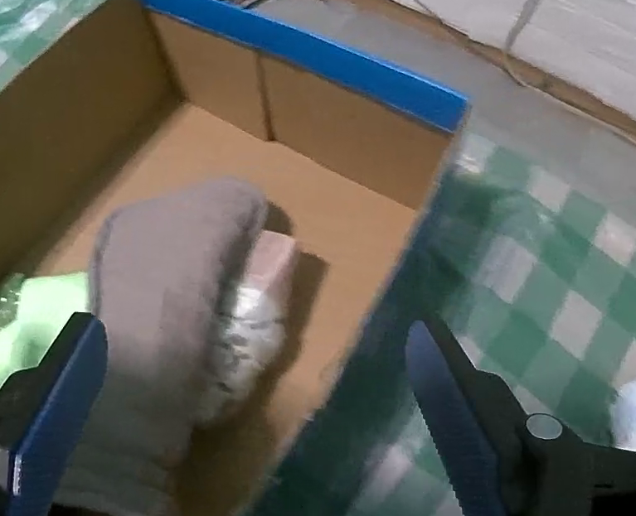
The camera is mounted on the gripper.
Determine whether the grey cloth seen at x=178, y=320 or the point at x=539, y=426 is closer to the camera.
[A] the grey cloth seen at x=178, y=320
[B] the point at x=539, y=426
[B] the point at x=539, y=426
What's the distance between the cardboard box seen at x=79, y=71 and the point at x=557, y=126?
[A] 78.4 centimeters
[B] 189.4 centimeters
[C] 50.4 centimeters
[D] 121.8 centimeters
[A] 78.4 centimeters
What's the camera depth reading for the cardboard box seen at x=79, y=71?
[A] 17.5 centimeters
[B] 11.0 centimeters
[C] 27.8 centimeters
[C] 27.8 centimeters
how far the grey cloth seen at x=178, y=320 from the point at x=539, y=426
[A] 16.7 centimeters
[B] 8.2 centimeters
[A] 16.7 centimeters
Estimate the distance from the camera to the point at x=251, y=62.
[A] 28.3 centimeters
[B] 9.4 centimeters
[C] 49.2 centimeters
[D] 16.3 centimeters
[A] 28.3 centimeters
